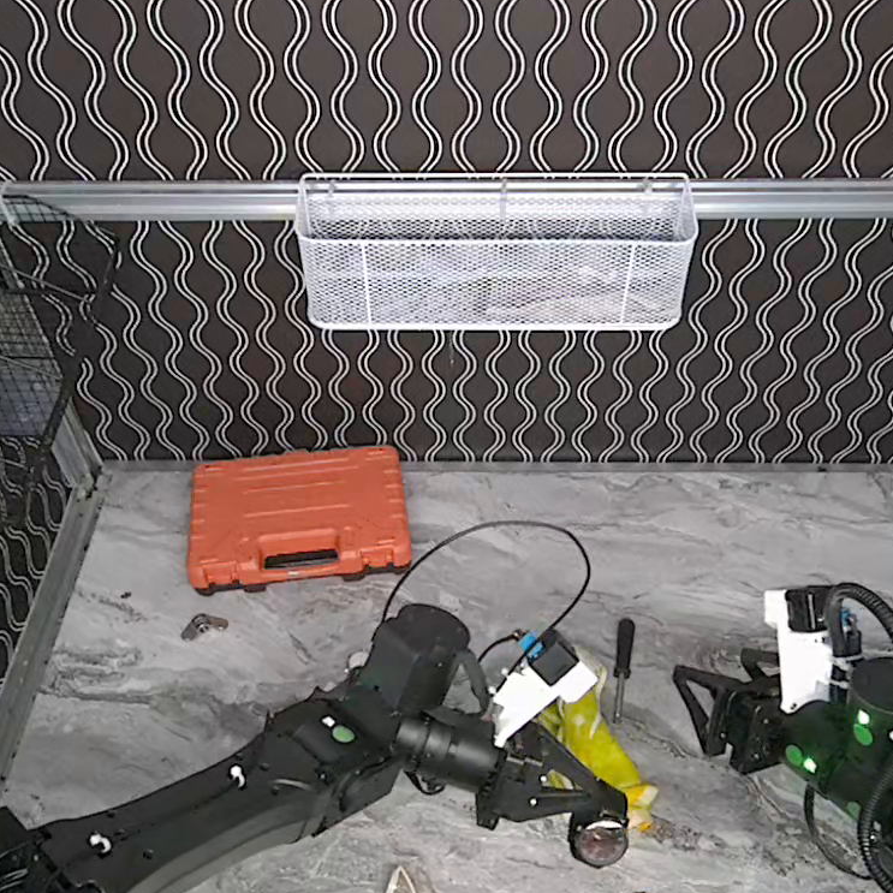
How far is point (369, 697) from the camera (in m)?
0.649
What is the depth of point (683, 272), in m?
0.917
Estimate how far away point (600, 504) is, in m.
1.204
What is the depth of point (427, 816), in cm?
91.4
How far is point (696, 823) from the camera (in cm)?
92.1
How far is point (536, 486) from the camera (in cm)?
122.4
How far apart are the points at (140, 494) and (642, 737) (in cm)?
73.0
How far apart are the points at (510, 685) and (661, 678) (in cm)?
39.6
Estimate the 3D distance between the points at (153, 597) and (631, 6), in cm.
82.0
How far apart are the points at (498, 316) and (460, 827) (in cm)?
52.6
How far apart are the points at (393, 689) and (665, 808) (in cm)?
42.8
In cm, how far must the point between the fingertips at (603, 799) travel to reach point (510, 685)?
12.7
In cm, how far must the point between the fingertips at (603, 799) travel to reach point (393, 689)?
20.7
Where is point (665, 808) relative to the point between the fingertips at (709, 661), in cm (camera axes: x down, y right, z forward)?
17.1, 0.0, 17.0
